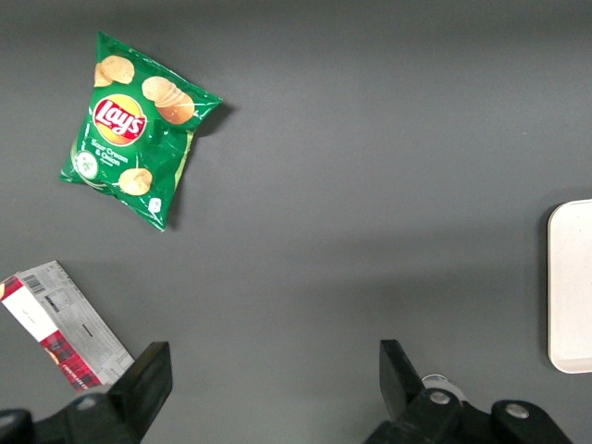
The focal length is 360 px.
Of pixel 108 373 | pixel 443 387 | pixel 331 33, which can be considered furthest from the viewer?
pixel 443 387

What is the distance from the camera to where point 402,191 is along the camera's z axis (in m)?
0.518

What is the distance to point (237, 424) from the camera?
59.5 cm

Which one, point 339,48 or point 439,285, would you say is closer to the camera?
point 339,48

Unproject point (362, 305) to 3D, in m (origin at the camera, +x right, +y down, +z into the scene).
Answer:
(0.097, 0.121, 0.551)

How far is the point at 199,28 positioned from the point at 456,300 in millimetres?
540

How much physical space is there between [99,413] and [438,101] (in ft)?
1.707

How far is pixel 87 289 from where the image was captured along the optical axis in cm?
56.0

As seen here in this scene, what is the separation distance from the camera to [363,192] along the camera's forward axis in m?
0.520

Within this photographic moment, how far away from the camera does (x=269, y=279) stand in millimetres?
548

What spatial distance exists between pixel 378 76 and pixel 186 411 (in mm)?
602

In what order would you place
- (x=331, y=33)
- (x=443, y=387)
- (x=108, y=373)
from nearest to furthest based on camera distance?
(x=331, y=33), (x=108, y=373), (x=443, y=387)

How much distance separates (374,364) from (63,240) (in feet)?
1.708

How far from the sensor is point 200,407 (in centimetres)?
59.1

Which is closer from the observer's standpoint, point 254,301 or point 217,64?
point 217,64

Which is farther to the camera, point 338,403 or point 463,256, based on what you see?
point 338,403

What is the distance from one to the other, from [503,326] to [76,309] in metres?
0.648

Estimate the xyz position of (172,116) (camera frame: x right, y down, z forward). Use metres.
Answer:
(-0.158, -0.139, 0.448)

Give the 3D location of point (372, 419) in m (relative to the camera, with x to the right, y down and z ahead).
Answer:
(0.121, 0.316, 0.585)

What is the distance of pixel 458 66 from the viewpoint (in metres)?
0.486

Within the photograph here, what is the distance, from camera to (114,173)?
45.5 cm

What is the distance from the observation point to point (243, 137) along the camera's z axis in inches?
20.14

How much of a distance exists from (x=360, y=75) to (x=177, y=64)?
255mm
